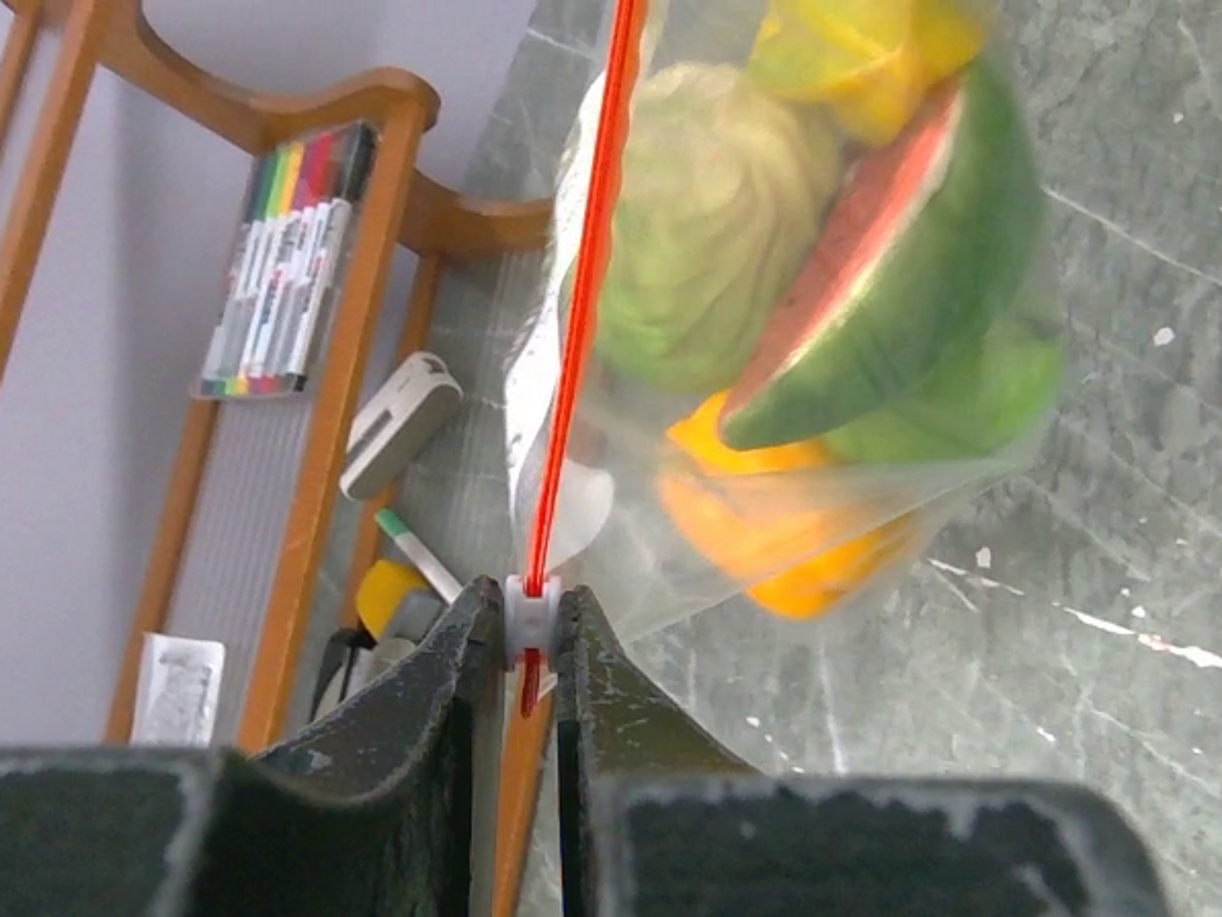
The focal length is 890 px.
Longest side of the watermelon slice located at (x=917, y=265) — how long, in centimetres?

9.6 cm

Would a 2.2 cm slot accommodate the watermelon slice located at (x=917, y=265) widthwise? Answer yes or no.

no

